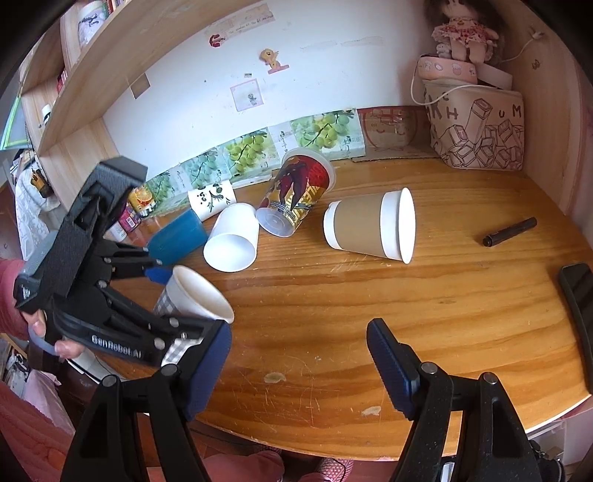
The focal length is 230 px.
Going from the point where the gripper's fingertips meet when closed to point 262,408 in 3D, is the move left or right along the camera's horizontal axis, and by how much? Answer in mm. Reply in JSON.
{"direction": "left", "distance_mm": 30}

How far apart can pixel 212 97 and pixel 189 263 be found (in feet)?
1.371

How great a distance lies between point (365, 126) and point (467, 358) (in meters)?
0.477

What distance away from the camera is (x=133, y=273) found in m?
0.184

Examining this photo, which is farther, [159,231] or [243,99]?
[243,99]

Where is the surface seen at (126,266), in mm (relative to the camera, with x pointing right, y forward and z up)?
(-167, 174, -5)

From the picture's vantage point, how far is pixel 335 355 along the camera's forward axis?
0.552 ft

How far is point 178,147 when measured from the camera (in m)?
0.536

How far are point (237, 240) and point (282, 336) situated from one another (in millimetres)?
122

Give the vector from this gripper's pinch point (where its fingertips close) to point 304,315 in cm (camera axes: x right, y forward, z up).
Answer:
(0.3, 7.6, -1.3)

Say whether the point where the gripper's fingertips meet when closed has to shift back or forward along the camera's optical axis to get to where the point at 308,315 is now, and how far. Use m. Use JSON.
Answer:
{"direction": "forward", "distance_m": 0.074}

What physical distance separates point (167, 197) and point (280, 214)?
0.623 meters

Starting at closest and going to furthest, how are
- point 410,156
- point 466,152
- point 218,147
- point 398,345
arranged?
point 398,345 → point 466,152 → point 410,156 → point 218,147

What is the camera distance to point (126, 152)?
0.556 m

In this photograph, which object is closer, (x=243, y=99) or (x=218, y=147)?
(x=243, y=99)

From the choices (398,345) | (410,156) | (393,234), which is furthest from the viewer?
(410,156)

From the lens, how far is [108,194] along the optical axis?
86 millimetres

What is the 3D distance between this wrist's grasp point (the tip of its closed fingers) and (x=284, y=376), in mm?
68

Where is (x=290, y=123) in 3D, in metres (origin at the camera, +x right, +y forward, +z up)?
(-0.023, 0.456, 0.316)

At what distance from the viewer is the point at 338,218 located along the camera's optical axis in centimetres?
21.4

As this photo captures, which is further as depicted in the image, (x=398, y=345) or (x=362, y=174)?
(x=362, y=174)

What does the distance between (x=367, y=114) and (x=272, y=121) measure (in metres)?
0.215

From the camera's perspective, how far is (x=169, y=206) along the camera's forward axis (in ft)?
1.988

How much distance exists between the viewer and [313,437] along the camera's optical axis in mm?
124

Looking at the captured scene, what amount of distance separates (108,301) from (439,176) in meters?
0.449

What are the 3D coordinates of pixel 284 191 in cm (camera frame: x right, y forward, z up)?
(-1.9, 26.9, 8.5)

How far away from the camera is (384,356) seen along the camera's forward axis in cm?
8.8
